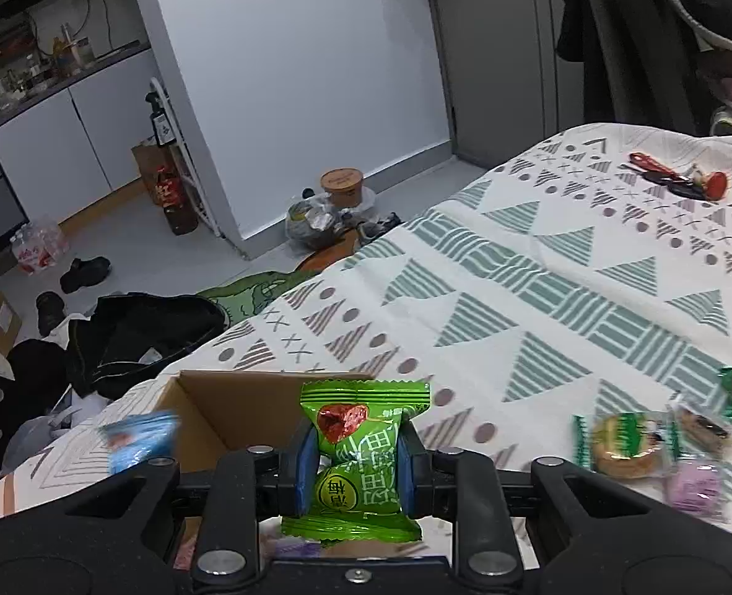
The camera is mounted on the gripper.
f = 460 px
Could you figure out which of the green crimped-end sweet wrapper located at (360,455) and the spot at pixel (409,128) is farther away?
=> The spot at pixel (409,128).
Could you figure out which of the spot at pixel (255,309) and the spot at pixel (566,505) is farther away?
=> The spot at pixel (255,309).
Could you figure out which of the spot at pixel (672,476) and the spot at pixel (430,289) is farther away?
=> The spot at pixel (430,289).
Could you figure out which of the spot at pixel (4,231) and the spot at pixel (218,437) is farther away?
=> The spot at pixel (4,231).
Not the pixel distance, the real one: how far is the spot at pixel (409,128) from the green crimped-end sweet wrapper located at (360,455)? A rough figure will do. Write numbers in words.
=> One thousand six hundred fifty millimetres.
